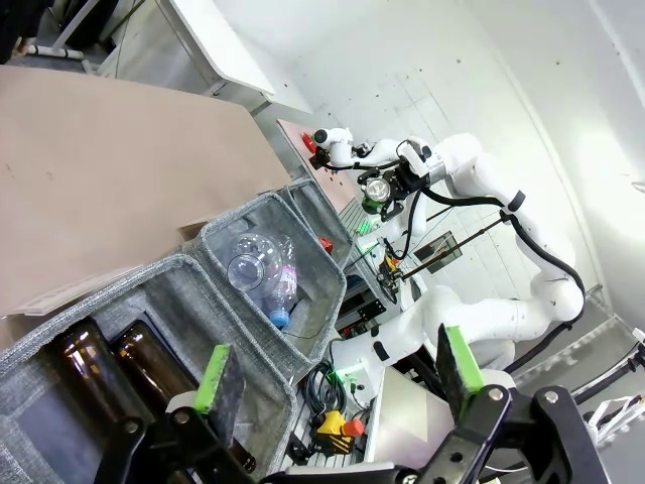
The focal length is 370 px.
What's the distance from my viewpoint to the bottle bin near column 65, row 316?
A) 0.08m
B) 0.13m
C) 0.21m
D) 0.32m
C) 0.21m
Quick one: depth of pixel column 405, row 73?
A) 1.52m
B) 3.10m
B) 3.10m
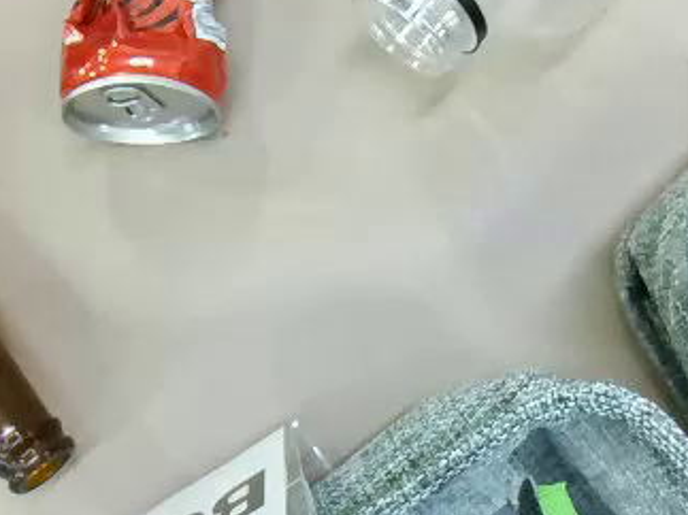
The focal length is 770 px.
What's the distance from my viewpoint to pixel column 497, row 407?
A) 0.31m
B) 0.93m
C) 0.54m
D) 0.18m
D) 0.18m
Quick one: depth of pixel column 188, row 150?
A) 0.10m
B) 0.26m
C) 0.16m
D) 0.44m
B) 0.26m
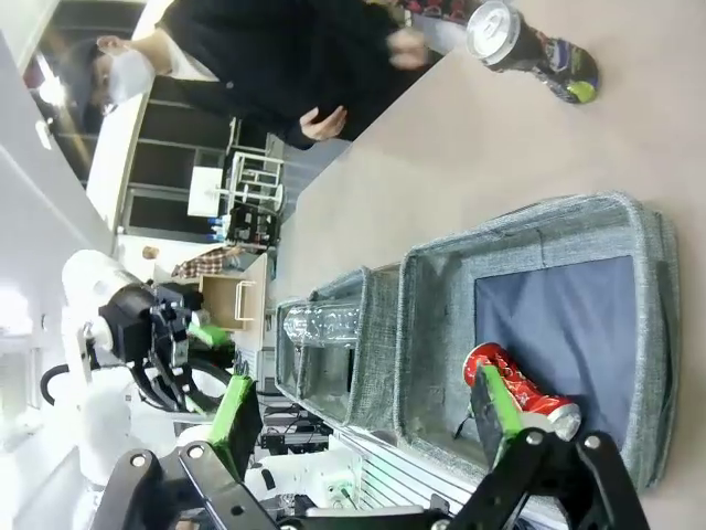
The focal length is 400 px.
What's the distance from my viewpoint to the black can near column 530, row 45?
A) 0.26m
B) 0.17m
A) 0.26m
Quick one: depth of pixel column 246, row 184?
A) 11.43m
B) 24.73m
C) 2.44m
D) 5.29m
D) 5.29m
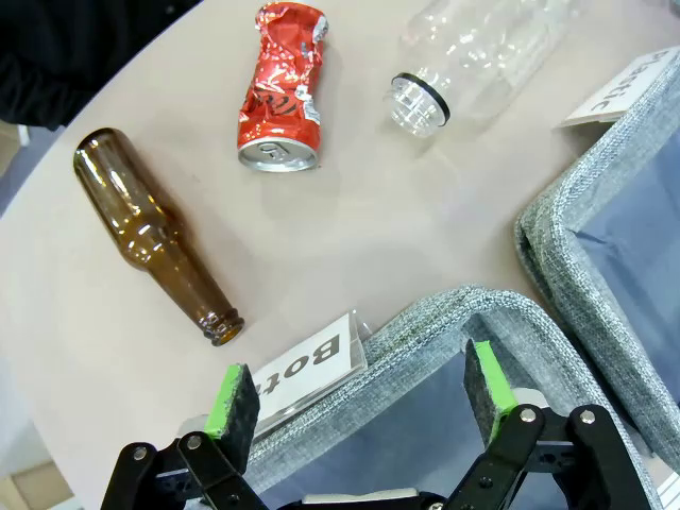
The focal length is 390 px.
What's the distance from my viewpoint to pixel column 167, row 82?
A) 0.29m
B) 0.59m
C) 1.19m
A) 0.29m
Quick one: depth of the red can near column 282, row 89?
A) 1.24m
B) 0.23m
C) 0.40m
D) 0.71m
B) 0.23m
